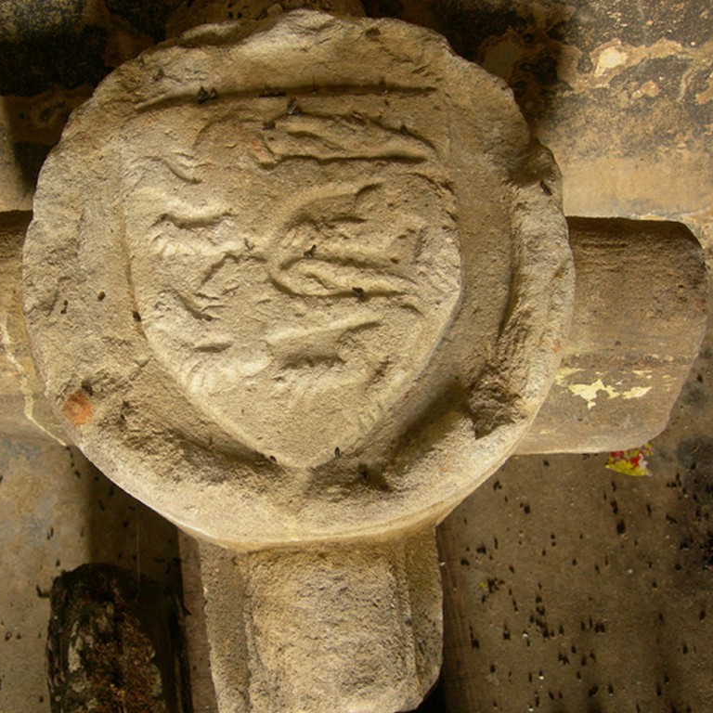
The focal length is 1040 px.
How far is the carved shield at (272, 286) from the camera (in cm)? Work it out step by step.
Endpoints: (296, 113), (299, 469)
Real size ≈ 30.7 cm
Size in the image = √((299 − 296)² + (469 − 113)²) = 356 px
Depth = focal length × real size ÷ size in the image = 1040 × 30.7 ÷ 356 = 89.7 cm
